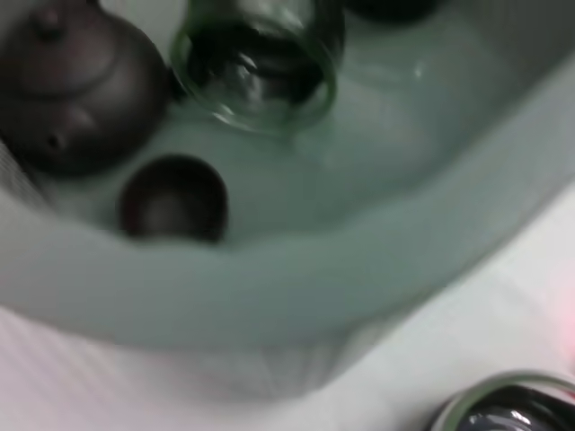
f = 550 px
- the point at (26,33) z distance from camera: 22.4cm
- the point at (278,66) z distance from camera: 26.2cm
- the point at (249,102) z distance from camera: 27.0cm
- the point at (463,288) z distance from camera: 24.8cm
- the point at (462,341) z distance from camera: 23.9cm
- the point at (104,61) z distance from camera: 23.1cm
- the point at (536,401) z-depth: 18.4cm
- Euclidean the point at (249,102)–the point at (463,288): 13.4cm
